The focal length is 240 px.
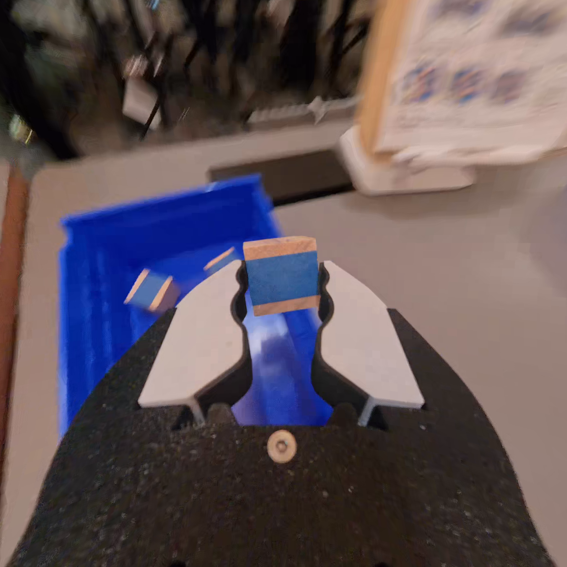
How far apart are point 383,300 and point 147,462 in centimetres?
34.8

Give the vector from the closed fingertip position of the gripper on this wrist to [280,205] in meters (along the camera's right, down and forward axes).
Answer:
(-0.006, -0.126, 0.274)

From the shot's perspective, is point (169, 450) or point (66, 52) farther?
point (66, 52)

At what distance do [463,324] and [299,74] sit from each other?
2.041m

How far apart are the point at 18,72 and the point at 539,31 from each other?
69.7 cm

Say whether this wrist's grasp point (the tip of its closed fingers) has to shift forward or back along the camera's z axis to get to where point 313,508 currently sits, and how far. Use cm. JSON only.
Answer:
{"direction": "back", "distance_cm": 10.2}

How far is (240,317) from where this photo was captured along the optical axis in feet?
0.343

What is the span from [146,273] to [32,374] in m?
0.172

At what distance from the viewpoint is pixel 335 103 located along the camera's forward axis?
1.666 m

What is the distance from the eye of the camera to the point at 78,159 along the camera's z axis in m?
0.481

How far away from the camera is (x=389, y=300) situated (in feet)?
1.144

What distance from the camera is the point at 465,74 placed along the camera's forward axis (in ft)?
0.903

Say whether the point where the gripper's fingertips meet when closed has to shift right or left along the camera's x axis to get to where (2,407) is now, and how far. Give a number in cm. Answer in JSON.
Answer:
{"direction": "left", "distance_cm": 31.1}

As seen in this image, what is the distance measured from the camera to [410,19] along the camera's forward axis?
0.241 metres

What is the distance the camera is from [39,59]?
1591 millimetres

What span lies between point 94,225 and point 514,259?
0.602m

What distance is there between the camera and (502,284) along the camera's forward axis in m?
0.372

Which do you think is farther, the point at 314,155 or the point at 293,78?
the point at 293,78

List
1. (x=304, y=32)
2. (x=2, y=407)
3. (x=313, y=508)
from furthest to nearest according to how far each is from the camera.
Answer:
(x=304, y=32) → (x=2, y=407) → (x=313, y=508)

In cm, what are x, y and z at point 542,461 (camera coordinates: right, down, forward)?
(30.5, 21.0, 28.0)

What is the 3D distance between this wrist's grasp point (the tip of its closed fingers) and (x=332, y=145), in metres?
0.426

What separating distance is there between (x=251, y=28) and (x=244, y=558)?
212.2cm

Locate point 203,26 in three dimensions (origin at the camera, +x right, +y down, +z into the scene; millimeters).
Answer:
(-463, -1480, 1370)

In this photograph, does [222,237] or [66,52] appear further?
[66,52]

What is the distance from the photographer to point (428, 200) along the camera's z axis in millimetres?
429

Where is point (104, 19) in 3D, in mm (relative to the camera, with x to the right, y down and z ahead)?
(-1325, -1952, 1760)

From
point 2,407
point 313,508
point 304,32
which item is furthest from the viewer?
point 304,32
